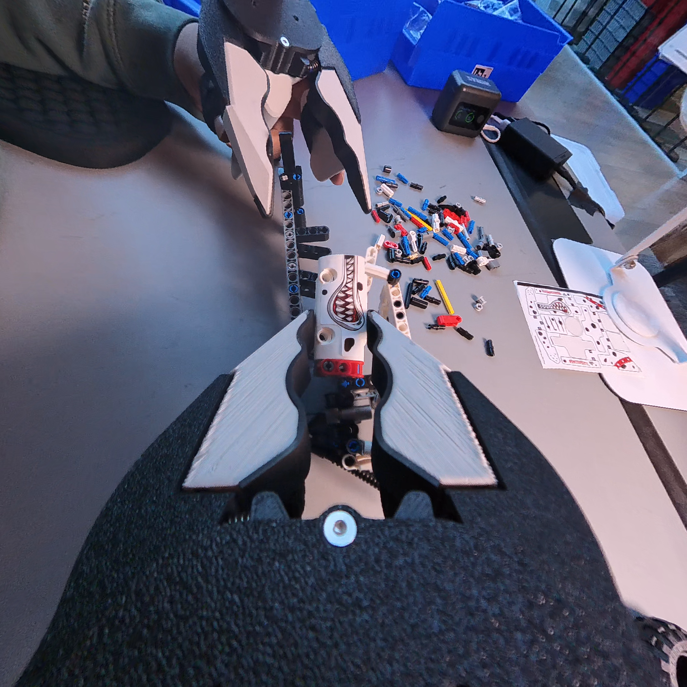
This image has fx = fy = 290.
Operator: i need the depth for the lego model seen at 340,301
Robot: 0.146 m.
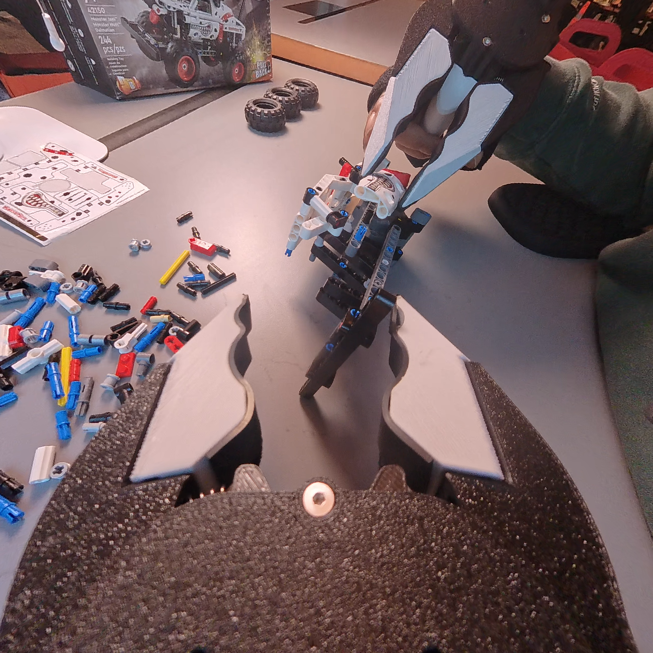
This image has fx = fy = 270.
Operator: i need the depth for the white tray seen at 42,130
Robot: 0.307 m.
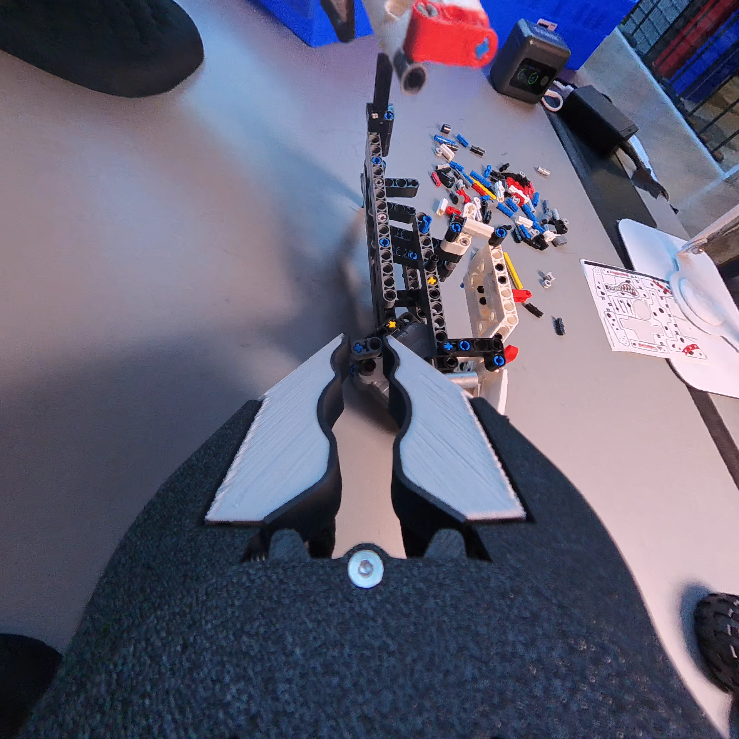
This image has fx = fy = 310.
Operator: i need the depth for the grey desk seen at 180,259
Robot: 0.192 m.
